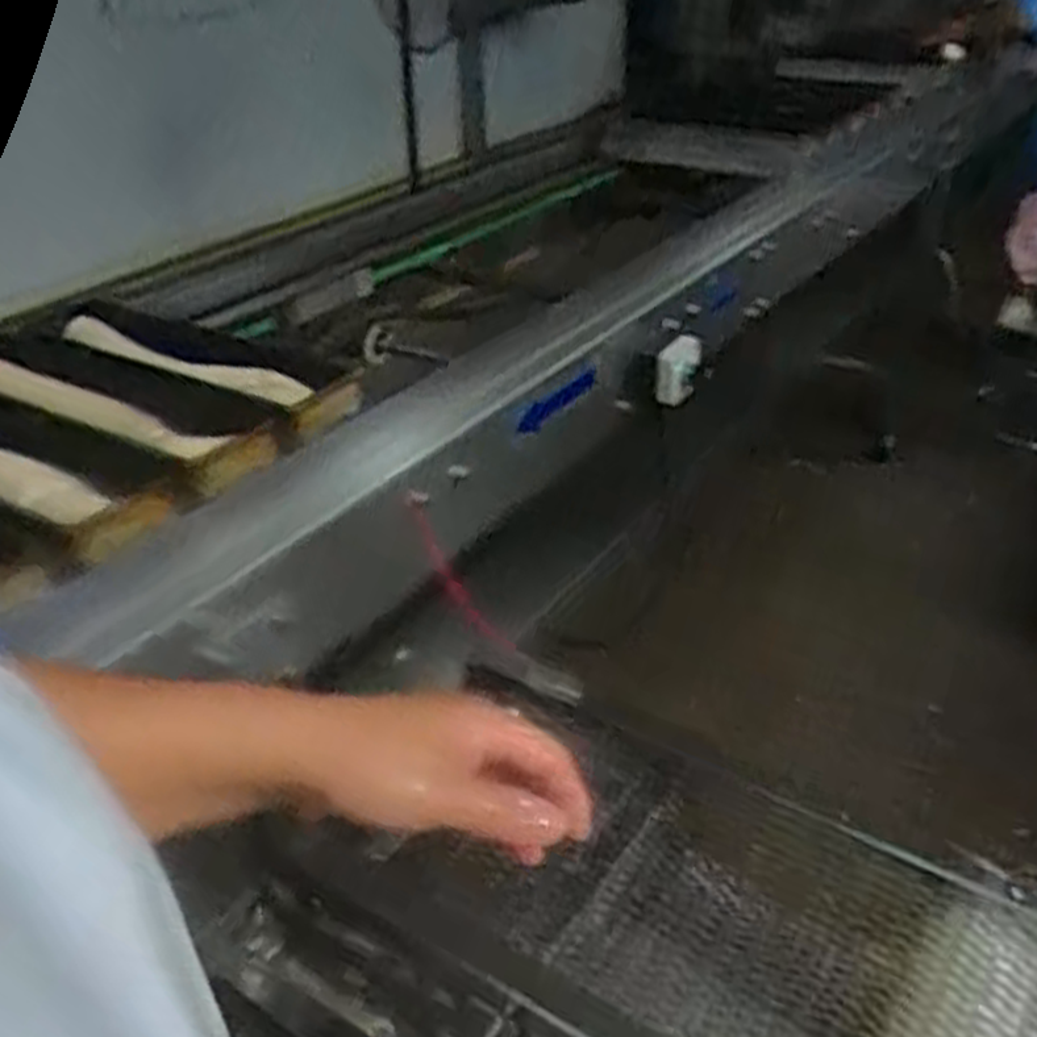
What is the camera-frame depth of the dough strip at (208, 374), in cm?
103.1
